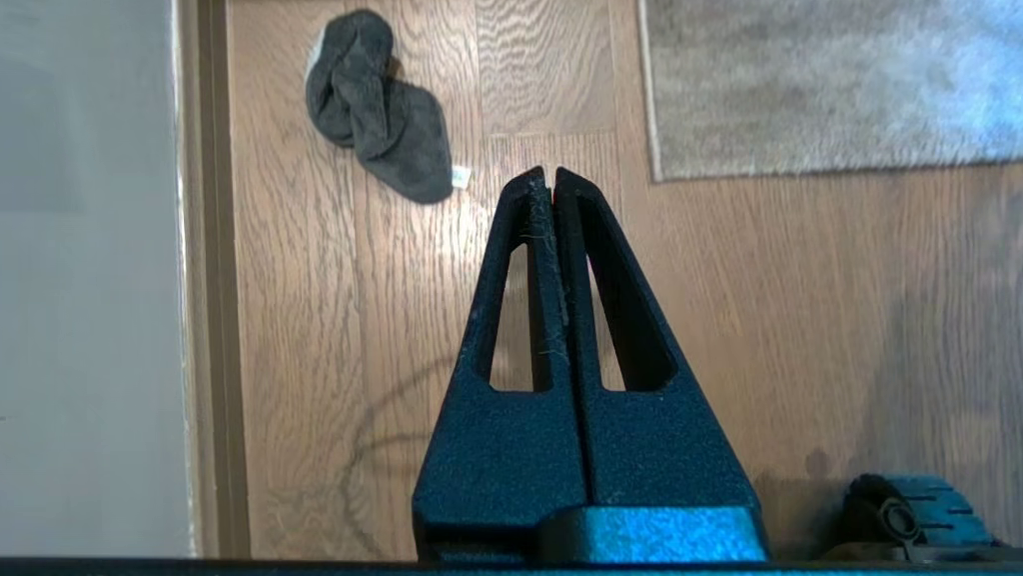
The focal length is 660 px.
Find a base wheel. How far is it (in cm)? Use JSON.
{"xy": [904, 510], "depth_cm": 45.1}
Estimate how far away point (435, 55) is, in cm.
62.3
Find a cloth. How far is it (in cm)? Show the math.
Pixel: (380, 110)
Edges: (322, 29), (432, 203)
Apparent size = √((432 - 322)² + (203 - 29)²) = 206 px
Actual size ≈ 18.2 cm
Distance = focal length · actual size / apparent size = 660 · 18.2 / 206 = 58.3 cm
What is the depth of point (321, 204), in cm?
62.3
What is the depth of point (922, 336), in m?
0.608
